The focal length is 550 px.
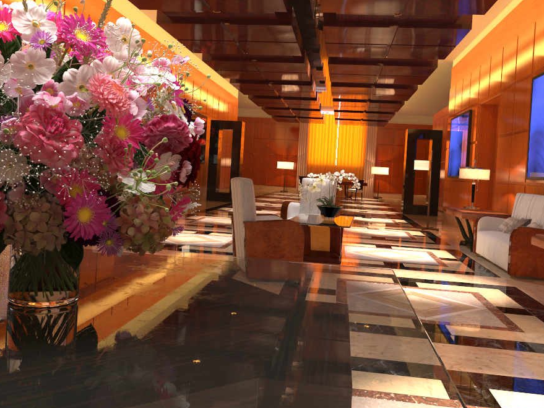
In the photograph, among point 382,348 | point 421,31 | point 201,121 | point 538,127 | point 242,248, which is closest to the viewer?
point 382,348

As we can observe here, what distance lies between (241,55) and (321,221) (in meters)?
5.92

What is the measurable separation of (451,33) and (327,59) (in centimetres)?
686

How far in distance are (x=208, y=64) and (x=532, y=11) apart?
6403 mm

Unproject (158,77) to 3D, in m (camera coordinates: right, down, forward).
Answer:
(-0.23, -0.26, 1.10)

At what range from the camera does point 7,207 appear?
991mm

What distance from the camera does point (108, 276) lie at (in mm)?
1454

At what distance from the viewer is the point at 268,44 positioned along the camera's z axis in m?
9.60

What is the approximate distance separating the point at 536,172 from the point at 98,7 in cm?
736

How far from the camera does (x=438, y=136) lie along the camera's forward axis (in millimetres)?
15937

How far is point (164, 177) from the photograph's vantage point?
1098 millimetres

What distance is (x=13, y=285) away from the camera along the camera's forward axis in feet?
3.65

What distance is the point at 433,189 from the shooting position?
52.6 feet

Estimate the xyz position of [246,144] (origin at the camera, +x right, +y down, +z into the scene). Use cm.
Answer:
(-132, -309, 2835)

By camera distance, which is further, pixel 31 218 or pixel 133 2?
pixel 133 2

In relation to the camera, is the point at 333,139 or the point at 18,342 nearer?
the point at 18,342

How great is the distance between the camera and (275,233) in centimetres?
503

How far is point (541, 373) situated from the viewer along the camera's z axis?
3.18 metres

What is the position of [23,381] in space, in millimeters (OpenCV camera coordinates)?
(-338, 240, 751)

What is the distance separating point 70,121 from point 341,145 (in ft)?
88.9

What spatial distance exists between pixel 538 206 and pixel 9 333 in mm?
6848

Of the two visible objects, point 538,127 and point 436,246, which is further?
point 436,246

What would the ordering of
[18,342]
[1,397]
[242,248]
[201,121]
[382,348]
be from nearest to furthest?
[1,397] → [18,342] → [382,348] → [201,121] → [242,248]
